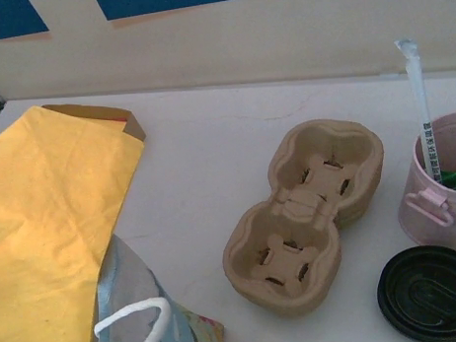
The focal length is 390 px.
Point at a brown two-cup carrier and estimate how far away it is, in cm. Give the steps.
Location: (304, 226)
Endpoints: (258, 304), (350, 122)
Size in the image = sqrt((350 - 258)^2 + (304 - 122)^2) = 204 px
Real size ≈ 21.9 cm
Depth = focal length * real size / size in the image = 390 * 21.9 / 204 = 41.9 cm
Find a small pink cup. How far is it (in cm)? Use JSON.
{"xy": [451, 219], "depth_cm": 34.6}
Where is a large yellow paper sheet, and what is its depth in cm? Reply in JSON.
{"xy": [38, 240], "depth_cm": 21.9}
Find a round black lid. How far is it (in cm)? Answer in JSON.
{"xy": [435, 293], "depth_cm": 37.0}
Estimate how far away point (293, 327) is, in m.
0.42
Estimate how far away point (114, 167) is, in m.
0.24
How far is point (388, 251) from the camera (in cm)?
42.8
